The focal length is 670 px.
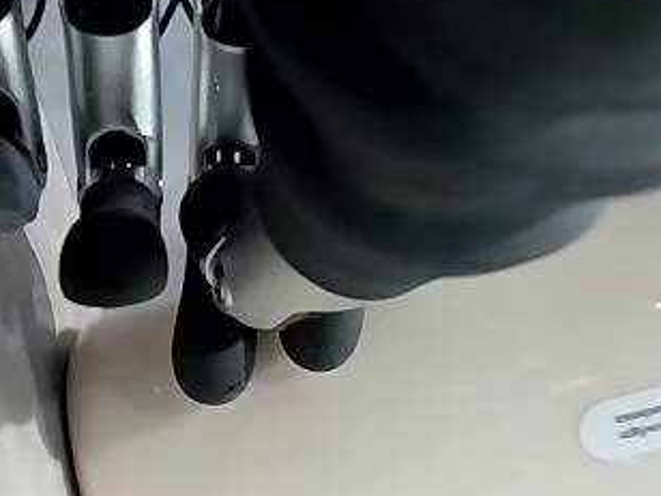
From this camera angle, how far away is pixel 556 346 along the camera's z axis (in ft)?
0.478

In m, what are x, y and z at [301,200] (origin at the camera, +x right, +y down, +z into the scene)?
(-0.003, -0.005, 0.076)

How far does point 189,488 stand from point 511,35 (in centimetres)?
11.4

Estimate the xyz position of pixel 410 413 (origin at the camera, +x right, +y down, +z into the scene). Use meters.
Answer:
(0.017, 0.035, 0.143)

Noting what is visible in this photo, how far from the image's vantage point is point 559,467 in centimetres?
14.1

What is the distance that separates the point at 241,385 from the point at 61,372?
0.162 feet

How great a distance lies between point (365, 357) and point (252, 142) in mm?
50

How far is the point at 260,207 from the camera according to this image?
0.275ft

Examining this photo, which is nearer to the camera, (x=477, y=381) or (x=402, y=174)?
(x=402, y=174)

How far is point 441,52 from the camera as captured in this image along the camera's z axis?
2.33 inches

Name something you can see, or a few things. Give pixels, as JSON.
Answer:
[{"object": "cream cup", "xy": [481, 490]}]

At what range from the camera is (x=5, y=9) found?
106mm

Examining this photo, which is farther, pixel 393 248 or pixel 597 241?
pixel 597 241

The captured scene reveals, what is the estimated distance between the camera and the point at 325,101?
65mm

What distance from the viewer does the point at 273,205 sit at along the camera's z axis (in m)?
0.081

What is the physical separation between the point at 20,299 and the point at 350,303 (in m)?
0.077

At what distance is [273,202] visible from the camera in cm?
8.0
